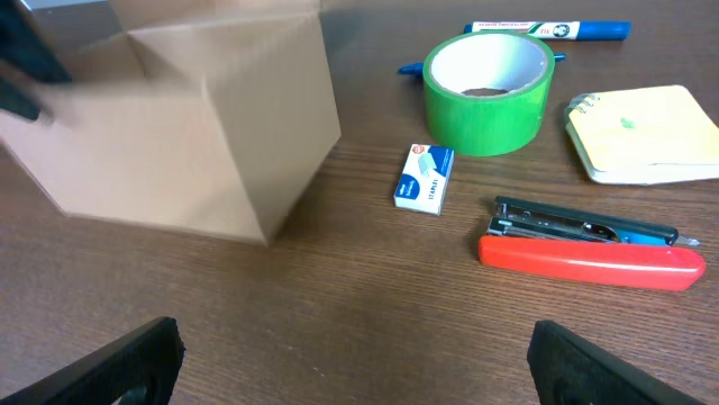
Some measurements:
Which should a helper touch first if told to work through the objects from right to left in this photo, the yellow notepad or the green tape roll?
A) the green tape roll
B) the yellow notepad
Answer: B) the yellow notepad
From the wrist camera's view, if the gripper slides left, is it moving toward or away from the yellow notepad?
A) away from
B) toward
Answer: A) away from
Which direction, right or left, would the green tape roll travel in this view if relocated farther from the gripper on the same side?
A) right
B) left
Answer: A) right
